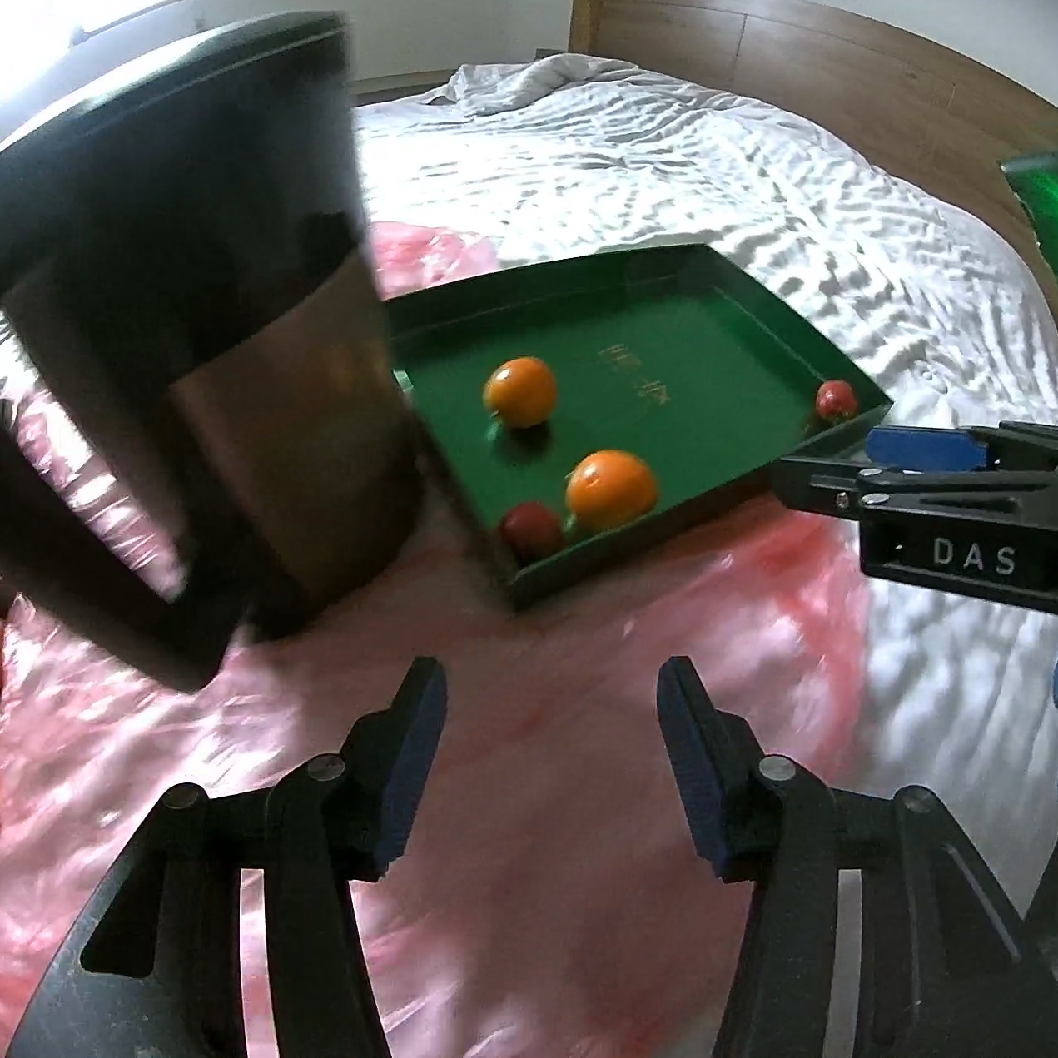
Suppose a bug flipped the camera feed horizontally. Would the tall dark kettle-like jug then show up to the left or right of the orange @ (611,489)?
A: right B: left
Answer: A: right
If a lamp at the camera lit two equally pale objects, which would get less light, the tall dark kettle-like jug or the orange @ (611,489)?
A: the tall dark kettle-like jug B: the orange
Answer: B: the orange
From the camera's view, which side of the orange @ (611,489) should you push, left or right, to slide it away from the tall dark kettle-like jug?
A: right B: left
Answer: B: left
